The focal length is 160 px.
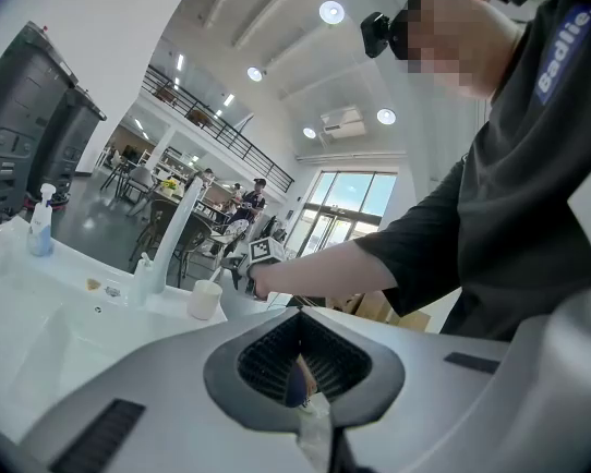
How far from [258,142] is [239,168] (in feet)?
4.386

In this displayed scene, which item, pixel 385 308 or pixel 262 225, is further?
pixel 262 225

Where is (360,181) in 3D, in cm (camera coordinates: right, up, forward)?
(219.8, 184.3, 516.2)

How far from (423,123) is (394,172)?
3.729 m

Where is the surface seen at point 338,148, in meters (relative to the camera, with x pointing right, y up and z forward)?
(1.576, 3.183, 5.407)

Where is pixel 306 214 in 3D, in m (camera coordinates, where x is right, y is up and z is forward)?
(0.431, 0.838, 6.130)

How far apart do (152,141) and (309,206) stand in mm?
6419

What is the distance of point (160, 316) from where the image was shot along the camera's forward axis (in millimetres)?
347

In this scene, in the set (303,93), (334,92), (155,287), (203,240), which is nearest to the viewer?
(155,287)

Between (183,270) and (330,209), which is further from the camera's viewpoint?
(330,209)

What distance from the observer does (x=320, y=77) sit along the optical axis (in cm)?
349.8

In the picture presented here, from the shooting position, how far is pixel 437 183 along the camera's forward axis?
1.912 meters

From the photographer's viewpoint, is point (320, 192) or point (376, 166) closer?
point (376, 166)

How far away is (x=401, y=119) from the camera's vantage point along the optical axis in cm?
119.1

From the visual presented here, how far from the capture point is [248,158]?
545.6cm

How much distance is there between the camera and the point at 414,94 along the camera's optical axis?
3.075 feet

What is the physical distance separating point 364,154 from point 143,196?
6109mm

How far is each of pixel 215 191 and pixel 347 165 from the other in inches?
189.52

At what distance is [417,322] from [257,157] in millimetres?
6699

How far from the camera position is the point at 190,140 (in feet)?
13.850

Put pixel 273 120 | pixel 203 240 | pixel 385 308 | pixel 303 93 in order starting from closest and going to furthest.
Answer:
pixel 203 240
pixel 385 308
pixel 303 93
pixel 273 120

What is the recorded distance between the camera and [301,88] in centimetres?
412.1

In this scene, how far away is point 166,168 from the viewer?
4034mm
